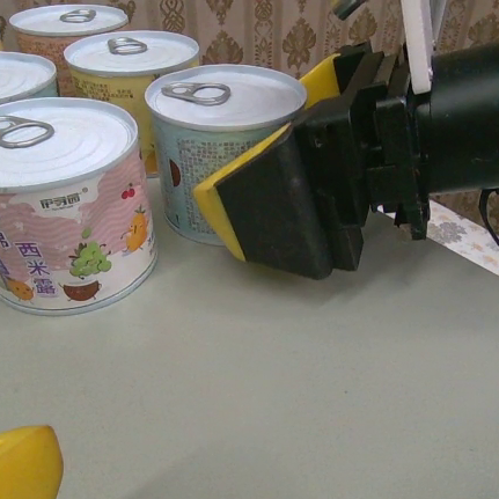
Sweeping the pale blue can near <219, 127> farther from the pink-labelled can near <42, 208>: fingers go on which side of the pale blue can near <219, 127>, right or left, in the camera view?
left
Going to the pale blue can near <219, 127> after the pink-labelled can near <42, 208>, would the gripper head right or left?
right
